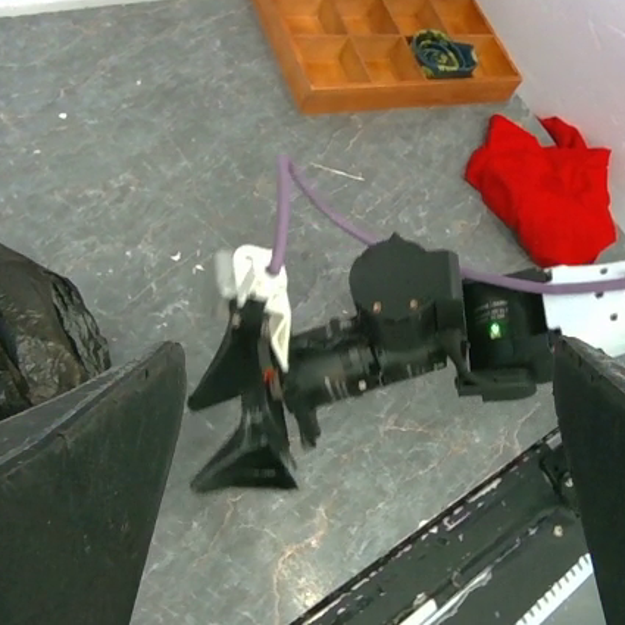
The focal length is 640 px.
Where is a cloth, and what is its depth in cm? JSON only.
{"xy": [540, 184], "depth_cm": 84.6}
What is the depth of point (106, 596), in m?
0.105
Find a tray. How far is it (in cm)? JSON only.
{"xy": [336, 30], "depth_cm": 87.2}
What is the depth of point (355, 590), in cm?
55.5
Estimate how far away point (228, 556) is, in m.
0.531
